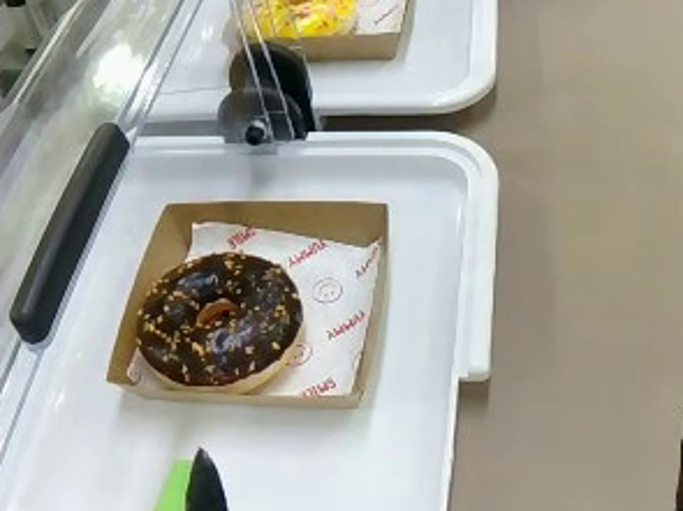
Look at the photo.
### To head to the chocolate donut at (221, 320), should the yellow donut at (302, 3) move down or up in the image?
down

### Identify the direction, left or right, in which the chocolate donut at (221, 320) must move to be horizontally centred in the picture.
right

### With the gripper fingers opening to 0.039 m, is the chocolate donut at (221, 320) too wide to fit between them? Write 1 for yes and 0 for no.
1

